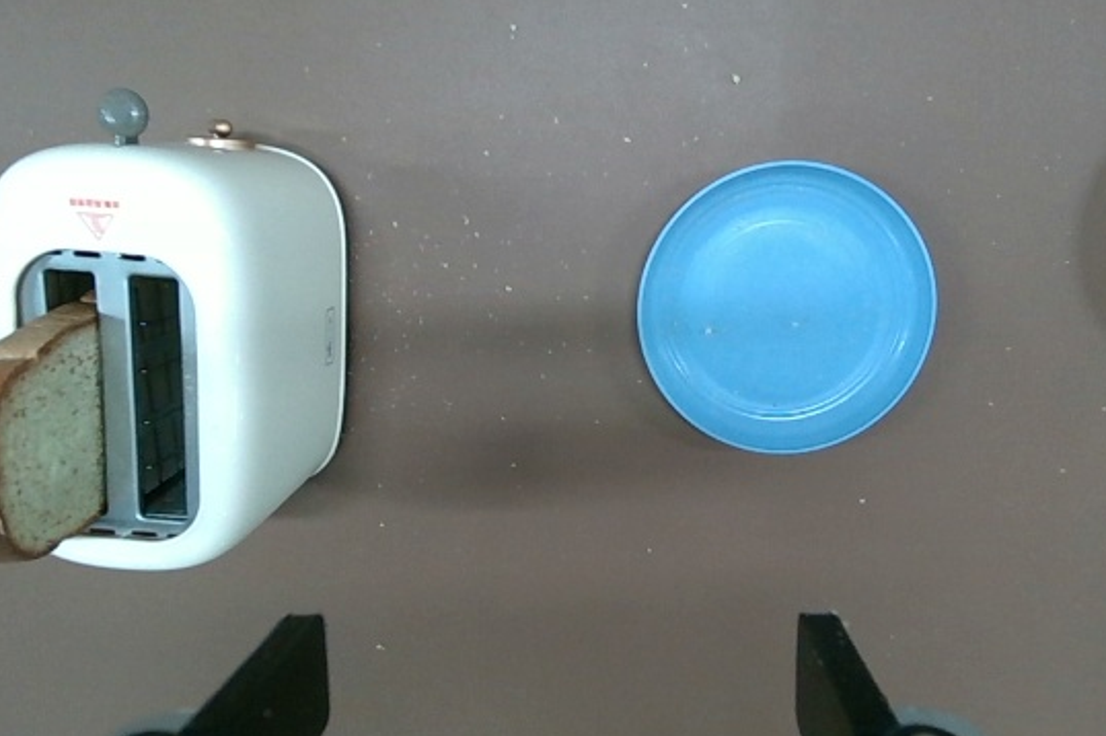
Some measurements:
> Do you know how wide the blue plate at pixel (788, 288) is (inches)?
7.9
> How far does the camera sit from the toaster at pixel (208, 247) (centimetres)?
38.5
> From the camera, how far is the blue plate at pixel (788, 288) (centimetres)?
54.4
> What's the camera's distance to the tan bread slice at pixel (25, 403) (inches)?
13.6
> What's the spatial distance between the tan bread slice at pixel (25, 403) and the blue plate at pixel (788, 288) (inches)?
16.9
